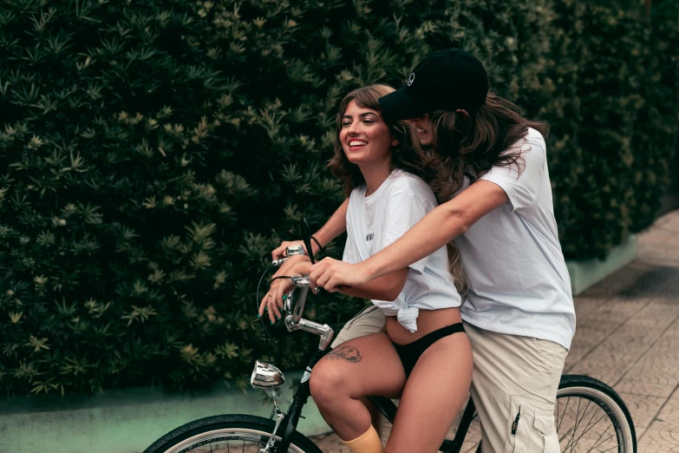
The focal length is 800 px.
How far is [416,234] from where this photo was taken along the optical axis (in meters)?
2.48

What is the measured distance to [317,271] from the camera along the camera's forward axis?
2.41 m

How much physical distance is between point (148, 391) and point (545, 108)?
13.5 feet

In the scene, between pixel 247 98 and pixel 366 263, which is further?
pixel 247 98

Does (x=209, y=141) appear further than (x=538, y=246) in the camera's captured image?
Yes

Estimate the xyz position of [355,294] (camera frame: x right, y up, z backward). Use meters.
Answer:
(0.05, -0.22, -2.53)

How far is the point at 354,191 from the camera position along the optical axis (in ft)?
9.98

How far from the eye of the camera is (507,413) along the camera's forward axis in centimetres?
279

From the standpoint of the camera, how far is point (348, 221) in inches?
118

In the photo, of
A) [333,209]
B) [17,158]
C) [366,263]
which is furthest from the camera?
[333,209]

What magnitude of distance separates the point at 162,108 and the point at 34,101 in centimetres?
60

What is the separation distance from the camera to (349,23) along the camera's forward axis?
431 cm

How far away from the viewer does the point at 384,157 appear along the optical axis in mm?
2877

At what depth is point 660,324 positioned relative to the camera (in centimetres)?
682

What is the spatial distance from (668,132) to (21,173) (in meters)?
7.81

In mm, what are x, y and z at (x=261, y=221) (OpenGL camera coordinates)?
(-426, 26, -4355)

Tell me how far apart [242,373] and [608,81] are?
217 inches

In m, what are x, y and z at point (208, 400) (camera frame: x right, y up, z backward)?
(-0.71, -0.94, -4.31)

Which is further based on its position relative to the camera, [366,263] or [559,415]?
[559,415]

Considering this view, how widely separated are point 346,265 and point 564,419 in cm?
251

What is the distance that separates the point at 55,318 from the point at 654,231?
10.1 m

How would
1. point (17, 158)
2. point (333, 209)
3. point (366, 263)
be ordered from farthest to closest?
point (333, 209)
point (17, 158)
point (366, 263)

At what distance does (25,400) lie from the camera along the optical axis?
157 inches
